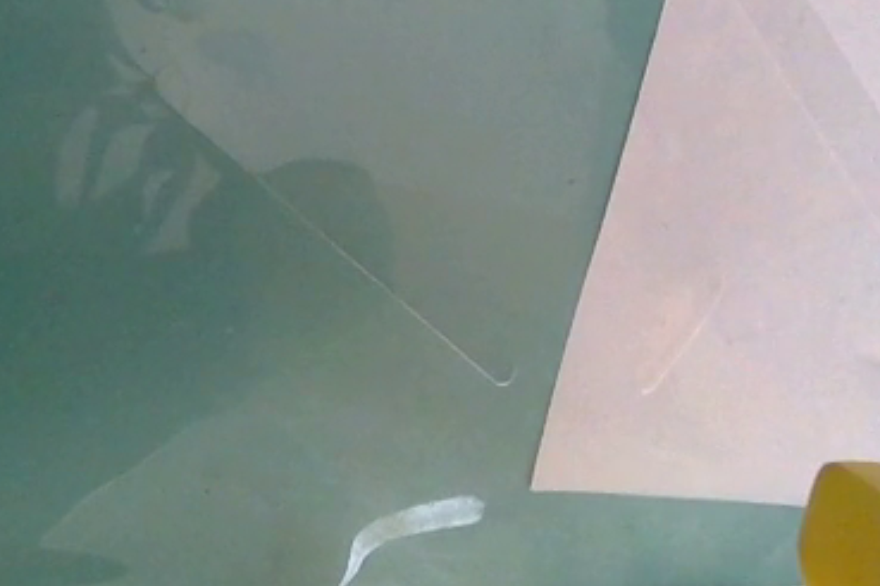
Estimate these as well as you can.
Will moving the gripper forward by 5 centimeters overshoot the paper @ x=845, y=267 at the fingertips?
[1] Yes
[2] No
2
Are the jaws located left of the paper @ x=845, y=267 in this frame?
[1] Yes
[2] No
1
